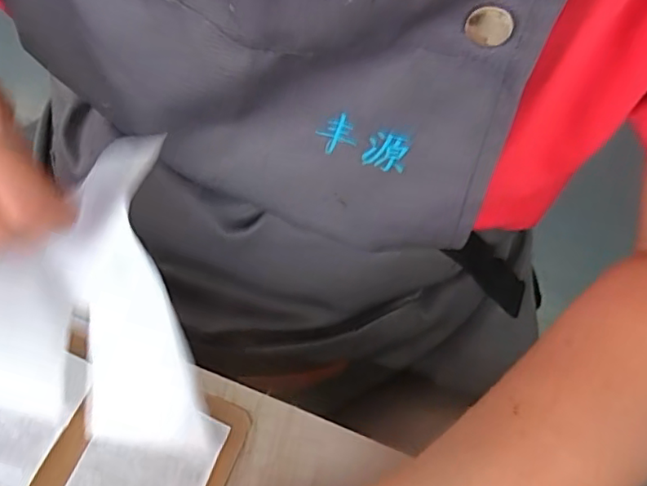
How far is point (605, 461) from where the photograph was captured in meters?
0.236

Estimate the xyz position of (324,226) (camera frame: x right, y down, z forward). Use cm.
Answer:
(-0.1, -0.8, 27.3)

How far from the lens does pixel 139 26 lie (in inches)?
8.77

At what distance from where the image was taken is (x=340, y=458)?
0.285 m

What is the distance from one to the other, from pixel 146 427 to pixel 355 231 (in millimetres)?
137

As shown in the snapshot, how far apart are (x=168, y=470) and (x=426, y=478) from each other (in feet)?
0.395

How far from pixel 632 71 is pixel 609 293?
0.347 feet

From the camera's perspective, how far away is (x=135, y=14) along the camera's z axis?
22.0 centimetres

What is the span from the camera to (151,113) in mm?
255

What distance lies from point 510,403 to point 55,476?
0.210 m

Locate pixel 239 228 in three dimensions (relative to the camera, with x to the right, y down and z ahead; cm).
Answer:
(-4.8, -0.8, 31.9)

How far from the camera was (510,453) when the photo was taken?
0.237m

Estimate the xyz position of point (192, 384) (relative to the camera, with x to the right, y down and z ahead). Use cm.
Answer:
(-6.0, 6.4, 26.0)

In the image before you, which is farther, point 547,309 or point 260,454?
point 547,309

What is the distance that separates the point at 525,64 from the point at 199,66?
4.58 inches

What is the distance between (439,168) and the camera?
236 millimetres

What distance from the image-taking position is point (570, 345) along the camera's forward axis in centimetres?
26.6

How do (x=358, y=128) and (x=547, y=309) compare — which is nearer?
(x=358, y=128)

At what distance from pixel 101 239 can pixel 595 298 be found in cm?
22.9

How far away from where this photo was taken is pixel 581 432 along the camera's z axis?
23.8 centimetres

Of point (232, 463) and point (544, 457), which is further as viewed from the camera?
point (232, 463)

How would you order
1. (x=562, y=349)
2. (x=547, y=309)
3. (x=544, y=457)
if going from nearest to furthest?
1. (x=544, y=457)
2. (x=562, y=349)
3. (x=547, y=309)

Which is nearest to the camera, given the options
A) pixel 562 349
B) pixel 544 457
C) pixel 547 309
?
pixel 544 457
